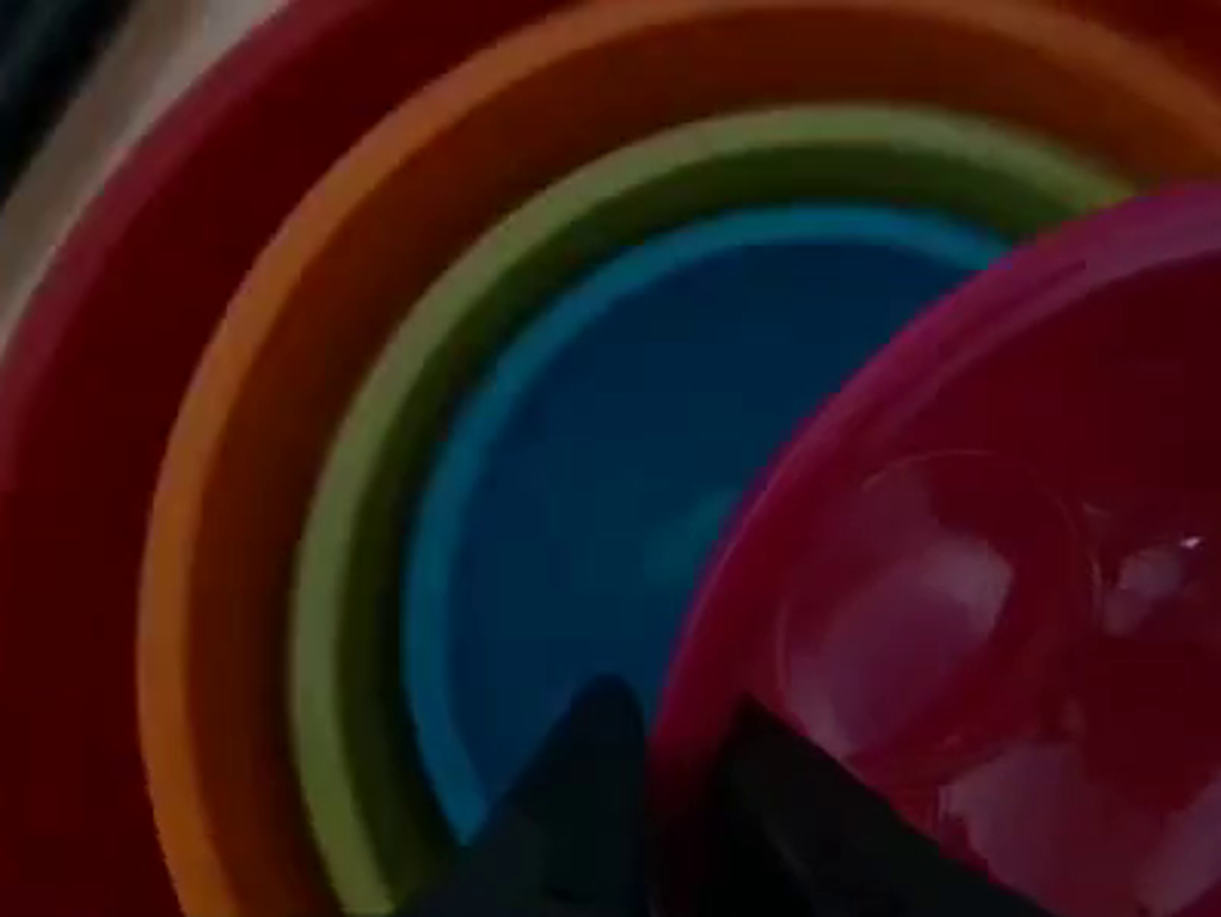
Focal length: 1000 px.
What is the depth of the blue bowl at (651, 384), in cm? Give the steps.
Physical size ≈ 11.2 cm
Opposite edges: (417, 735), (826, 206)
Size in the image = √((826 − 417)² + (735 − 206)²) = 669 px
Distance = focal length × physical size / size in the image = 1000 × 11.2 / 669 = 16.7 cm
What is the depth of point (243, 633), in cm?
14.9
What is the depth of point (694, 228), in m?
0.17
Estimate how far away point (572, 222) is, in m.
0.17
